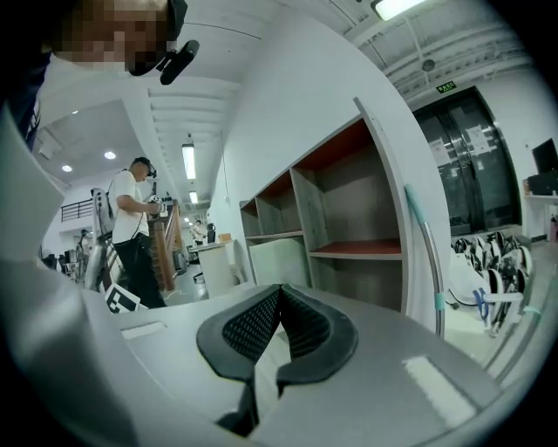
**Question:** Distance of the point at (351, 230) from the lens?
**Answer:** 38 centimetres

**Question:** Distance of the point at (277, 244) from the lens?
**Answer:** 43 centimetres

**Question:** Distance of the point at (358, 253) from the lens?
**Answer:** 25 centimetres

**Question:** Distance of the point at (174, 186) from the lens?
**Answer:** 303 centimetres

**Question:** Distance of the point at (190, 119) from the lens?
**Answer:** 144 centimetres

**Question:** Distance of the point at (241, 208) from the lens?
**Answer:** 88 centimetres

